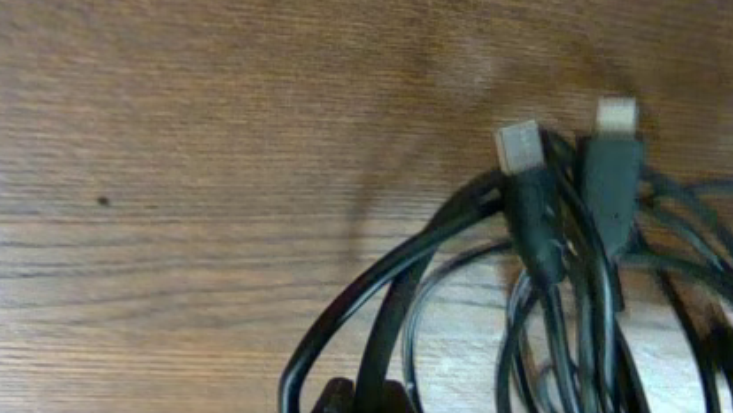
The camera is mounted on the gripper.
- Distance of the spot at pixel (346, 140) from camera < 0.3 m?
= yes
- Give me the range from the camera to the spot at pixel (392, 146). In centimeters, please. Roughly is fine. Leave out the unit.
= 17
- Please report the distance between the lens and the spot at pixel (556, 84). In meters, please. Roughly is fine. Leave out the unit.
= 0.17
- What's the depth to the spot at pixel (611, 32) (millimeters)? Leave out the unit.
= 166
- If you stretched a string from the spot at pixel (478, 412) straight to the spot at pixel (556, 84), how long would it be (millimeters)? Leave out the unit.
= 124
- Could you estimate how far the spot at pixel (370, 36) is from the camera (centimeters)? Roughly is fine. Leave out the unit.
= 16
